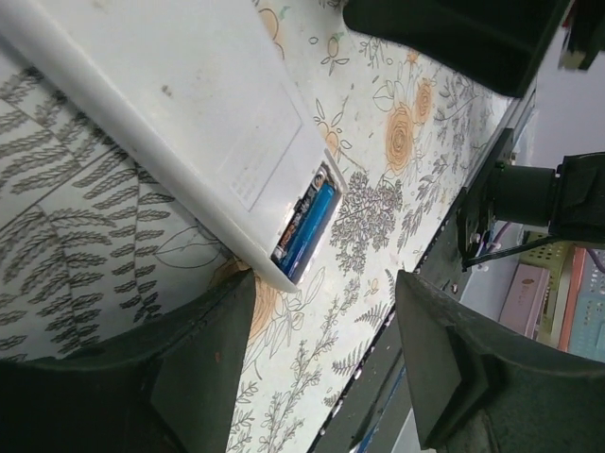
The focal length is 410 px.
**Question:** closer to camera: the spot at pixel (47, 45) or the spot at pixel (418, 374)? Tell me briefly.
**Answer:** Going with the spot at pixel (47, 45).

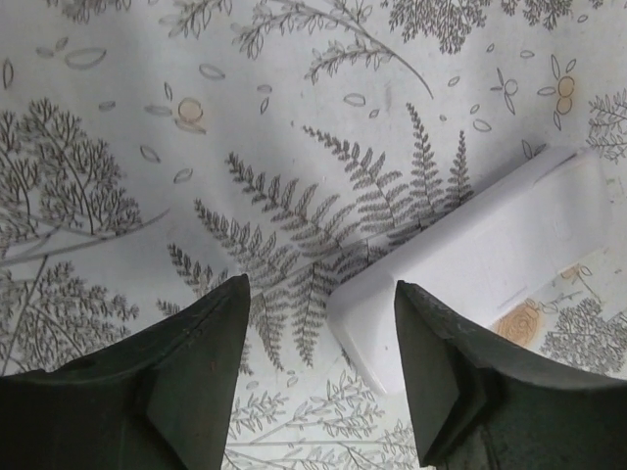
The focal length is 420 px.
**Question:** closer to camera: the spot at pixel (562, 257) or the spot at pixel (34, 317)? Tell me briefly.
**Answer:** Going with the spot at pixel (34, 317).

